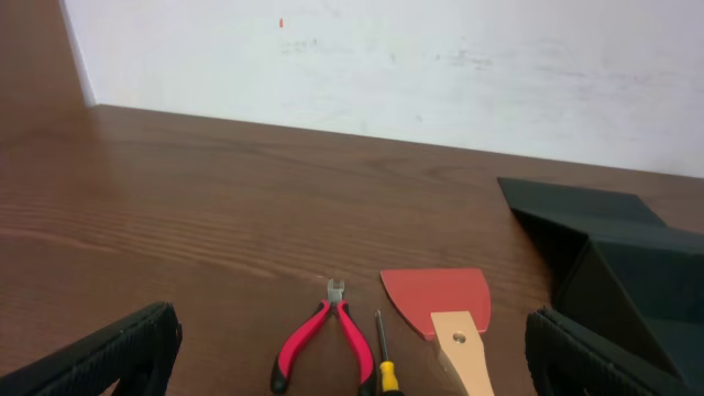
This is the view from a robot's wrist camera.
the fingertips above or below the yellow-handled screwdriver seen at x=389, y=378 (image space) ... above
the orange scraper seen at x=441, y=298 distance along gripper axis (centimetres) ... 17
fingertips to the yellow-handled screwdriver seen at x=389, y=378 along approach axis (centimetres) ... 9
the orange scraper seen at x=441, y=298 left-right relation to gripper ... right
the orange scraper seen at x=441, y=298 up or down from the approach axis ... down
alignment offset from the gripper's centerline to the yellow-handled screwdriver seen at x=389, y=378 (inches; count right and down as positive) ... (1, 6)
